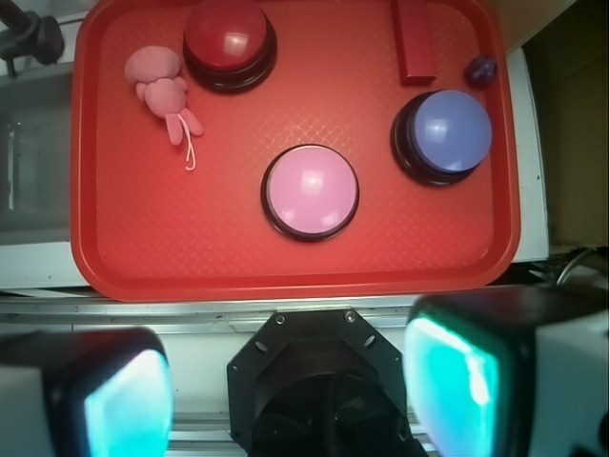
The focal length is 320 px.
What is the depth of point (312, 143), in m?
0.285
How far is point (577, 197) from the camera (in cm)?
26.9
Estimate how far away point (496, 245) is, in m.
0.282
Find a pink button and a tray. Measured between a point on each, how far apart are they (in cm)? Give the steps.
Pink button: pixel (310, 185), depth ≈ 25.1 cm
Tray: pixel (164, 232), depth ≈ 28.3 cm
Offset across the image ≈ 13.5 cm
Depth offset = 28.3 − 25.1 = 3.2 cm
Distance = √(offset across the image² + depth offset²) = √(13.5² + 3.2²) = 13.9 cm
